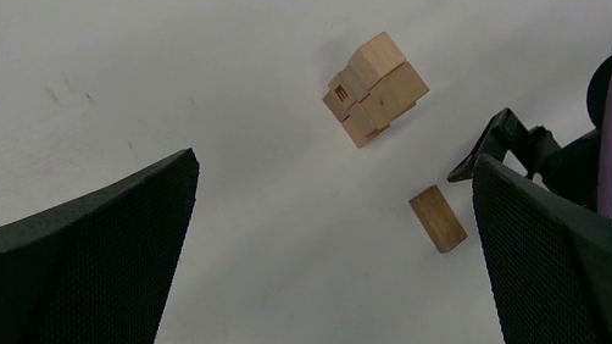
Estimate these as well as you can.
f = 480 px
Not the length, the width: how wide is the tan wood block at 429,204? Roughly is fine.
That'd be about 3 centimetres.
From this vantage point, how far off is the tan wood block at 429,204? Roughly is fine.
It's about 46 centimetres away.
